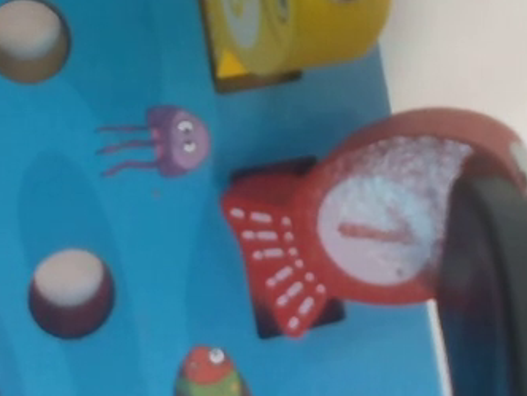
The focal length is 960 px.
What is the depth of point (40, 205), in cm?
13.4
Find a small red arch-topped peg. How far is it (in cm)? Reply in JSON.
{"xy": [348, 229], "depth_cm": 12.0}
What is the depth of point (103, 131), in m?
0.135
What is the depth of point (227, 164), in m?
0.139
